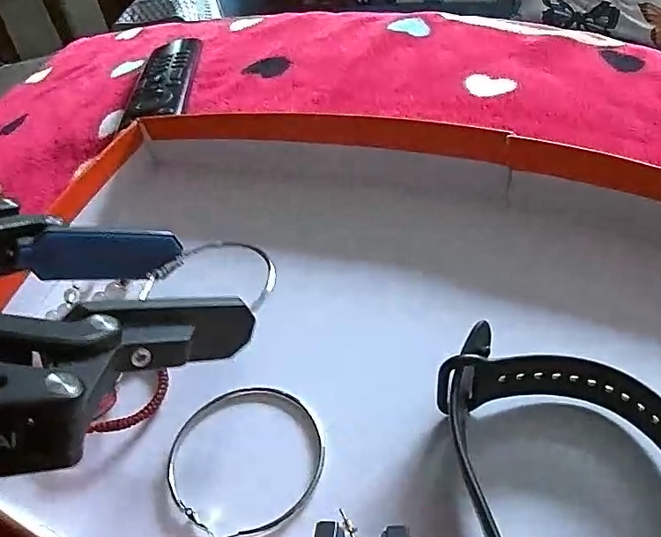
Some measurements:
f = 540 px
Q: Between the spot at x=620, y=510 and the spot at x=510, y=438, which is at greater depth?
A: The spot at x=510, y=438
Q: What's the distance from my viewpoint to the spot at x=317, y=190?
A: 24 cm
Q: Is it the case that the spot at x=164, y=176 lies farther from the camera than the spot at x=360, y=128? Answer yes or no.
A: Yes
